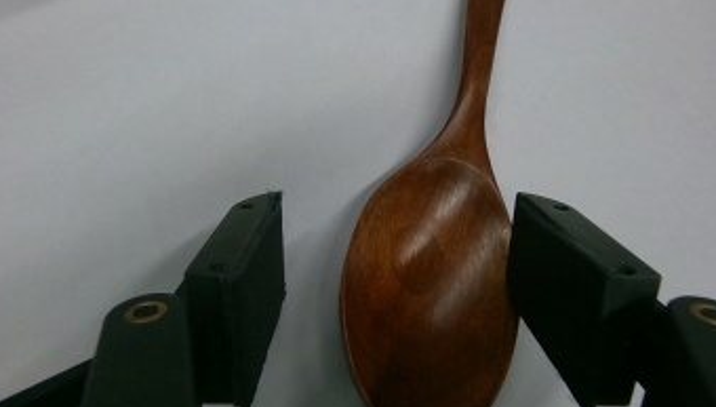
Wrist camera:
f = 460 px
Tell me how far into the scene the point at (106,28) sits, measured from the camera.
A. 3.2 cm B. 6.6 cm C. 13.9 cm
C.
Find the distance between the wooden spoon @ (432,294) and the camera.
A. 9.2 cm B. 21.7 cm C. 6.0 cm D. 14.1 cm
A.
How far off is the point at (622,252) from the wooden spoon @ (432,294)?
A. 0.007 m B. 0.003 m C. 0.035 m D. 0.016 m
C.
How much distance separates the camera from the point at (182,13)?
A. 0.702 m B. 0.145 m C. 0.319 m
B.
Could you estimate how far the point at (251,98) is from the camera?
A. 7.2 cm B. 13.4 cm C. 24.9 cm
B.
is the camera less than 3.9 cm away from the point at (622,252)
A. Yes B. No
B.
